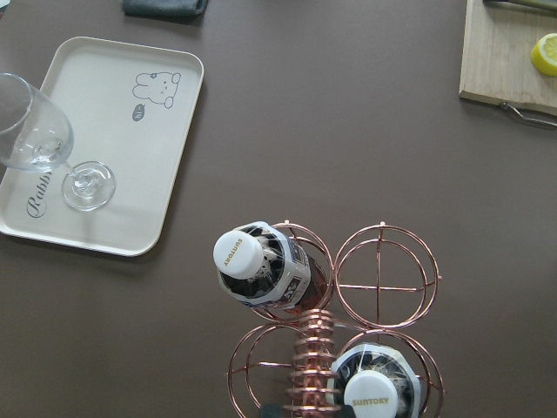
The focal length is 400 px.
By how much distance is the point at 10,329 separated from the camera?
48.3 centimetres

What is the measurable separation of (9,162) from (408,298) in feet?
1.516

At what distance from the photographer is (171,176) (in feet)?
1.783

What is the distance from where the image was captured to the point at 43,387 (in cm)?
46.5

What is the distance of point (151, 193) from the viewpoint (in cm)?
53.7

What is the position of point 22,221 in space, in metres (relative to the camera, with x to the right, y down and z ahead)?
(-0.331, 0.013, 0.521)

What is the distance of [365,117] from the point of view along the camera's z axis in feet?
1.907

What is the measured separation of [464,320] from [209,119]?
0.427m

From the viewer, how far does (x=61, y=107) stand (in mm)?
573

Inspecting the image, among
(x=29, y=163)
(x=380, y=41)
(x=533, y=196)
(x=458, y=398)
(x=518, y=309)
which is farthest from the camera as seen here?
(x=380, y=41)

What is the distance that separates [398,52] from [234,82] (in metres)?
0.253

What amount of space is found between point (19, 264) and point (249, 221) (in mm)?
293

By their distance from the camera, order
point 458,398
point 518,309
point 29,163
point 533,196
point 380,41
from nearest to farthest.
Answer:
point 29,163 → point 458,398 → point 518,309 → point 533,196 → point 380,41

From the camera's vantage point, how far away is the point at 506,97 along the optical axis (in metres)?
0.582

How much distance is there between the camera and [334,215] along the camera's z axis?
1.757ft

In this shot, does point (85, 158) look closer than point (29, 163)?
No

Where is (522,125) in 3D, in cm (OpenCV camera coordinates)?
(35.2, -12.3, 58.3)

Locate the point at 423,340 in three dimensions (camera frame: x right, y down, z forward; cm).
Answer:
(17.5, 15.7, 49.0)

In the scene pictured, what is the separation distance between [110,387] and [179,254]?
17.1 cm

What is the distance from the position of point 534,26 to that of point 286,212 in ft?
1.609

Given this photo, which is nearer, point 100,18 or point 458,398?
point 458,398

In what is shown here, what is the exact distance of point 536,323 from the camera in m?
0.499

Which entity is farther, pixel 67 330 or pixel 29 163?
pixel 67 330
